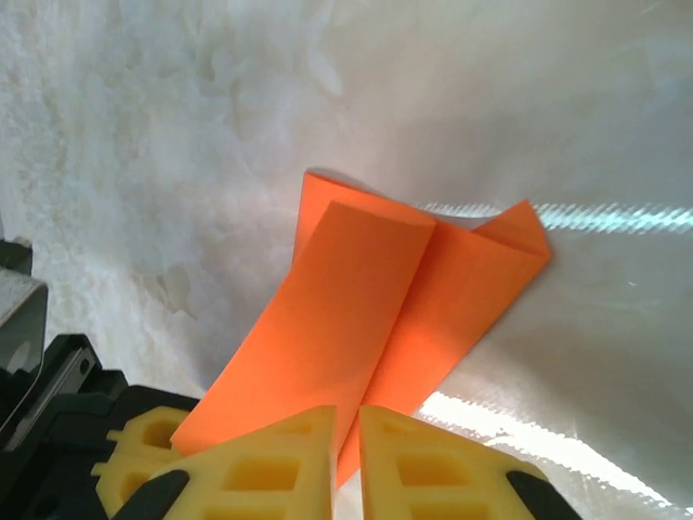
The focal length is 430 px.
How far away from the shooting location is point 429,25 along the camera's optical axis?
0.099m

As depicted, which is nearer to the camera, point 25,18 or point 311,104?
point 311,104

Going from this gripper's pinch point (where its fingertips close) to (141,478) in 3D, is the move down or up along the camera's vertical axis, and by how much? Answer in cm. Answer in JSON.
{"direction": "down", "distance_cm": 2.7}

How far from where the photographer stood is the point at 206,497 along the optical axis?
2.27 inches

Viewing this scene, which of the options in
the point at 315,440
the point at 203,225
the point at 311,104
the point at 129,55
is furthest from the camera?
the point at 129,55

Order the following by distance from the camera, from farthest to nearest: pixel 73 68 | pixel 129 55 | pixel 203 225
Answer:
pixel 73 68 > pixel 129 55 > pixel 203 225

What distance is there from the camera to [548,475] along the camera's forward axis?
97 mm

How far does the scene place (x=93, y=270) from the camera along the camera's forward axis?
30.9 centimetres

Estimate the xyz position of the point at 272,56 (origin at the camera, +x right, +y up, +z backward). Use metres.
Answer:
(-0.024, 0.068, -0.139)

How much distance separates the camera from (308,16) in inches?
4.92

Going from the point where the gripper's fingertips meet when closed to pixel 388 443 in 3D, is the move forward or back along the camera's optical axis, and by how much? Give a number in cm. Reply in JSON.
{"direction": "back", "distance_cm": 2.1}

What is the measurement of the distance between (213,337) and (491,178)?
5.81 inches

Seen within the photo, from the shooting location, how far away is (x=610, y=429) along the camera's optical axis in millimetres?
86

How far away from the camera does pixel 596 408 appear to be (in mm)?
87

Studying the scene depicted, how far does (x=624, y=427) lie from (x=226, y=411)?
9.6 cm

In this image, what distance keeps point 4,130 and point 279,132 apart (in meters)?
0.465

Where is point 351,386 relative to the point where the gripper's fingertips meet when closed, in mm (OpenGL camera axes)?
(1, 2, -22)

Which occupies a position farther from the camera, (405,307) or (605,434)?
(405,307)

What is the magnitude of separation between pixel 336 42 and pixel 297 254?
65 mm

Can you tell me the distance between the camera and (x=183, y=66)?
0.583 feet

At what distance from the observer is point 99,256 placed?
295 millimetres

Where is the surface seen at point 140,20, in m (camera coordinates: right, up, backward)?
(-0.097, 0.115, -0.198)

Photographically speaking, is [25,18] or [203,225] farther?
[25,18]

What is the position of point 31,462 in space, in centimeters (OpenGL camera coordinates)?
(-9.0, -5.6, -12.0)

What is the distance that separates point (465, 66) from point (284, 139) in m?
0.066

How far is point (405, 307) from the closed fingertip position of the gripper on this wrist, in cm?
3.4

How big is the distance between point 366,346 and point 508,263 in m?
0.042
